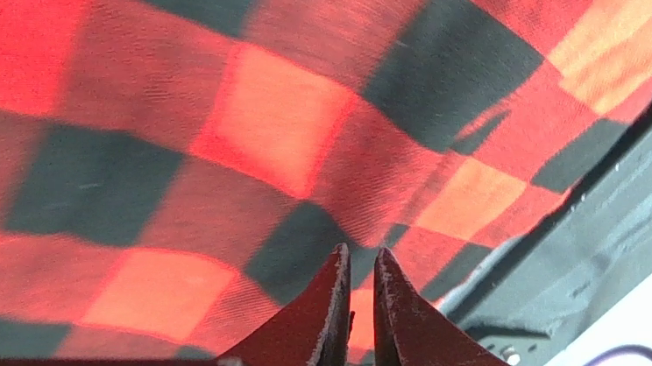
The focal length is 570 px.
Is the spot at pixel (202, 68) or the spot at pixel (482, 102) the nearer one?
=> the spot at pixel (202, 68)
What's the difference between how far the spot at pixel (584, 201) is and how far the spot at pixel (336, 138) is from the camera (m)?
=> 0.077 meters
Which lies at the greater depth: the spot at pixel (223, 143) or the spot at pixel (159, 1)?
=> the spot at pixel (223, 143)
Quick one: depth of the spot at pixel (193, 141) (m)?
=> 0.166 meters
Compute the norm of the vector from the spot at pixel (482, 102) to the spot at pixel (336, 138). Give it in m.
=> 0.050 meters
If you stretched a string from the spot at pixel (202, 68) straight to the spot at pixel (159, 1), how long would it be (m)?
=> 0.021 meters
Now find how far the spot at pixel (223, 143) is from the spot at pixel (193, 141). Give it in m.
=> 0.009 meters
